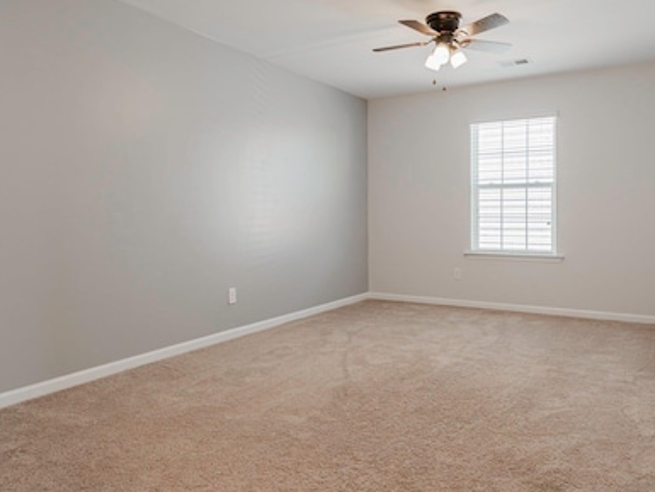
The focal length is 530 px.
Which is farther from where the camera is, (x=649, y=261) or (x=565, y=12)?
(x=649, y=261)

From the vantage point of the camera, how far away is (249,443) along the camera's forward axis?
247cm

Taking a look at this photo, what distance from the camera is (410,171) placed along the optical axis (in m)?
6.15

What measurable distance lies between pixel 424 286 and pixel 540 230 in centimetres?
146

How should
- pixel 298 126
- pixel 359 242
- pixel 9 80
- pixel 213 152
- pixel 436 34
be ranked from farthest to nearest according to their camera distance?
1. pixel 359 242
2. pixel 298 126
3. pixel 213 152
4. pixel 436 34
5. pixel 9 80

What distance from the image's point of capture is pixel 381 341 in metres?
4.37

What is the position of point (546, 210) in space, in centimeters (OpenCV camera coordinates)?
(228, -37, 534)

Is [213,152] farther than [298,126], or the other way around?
[298,126]

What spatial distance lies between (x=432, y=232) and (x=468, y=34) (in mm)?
2838

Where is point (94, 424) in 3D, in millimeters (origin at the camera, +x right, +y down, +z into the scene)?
(-1164, 897, 2764)

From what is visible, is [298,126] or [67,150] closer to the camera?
[67,150]

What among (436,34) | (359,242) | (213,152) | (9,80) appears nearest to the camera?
(9,80)

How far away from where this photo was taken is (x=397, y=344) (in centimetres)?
425

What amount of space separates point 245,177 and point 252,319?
126 centimetres

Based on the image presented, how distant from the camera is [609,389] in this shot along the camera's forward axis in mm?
3057

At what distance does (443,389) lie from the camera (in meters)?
3.14

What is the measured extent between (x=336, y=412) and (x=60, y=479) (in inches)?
50.0

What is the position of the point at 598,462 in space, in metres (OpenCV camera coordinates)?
(1.13, 0.90, 2.16)

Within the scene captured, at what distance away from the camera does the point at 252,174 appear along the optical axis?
4.77m

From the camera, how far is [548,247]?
5.34 meters

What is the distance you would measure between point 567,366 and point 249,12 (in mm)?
3297

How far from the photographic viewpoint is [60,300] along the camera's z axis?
10.9 ft

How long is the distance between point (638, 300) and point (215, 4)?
446cm
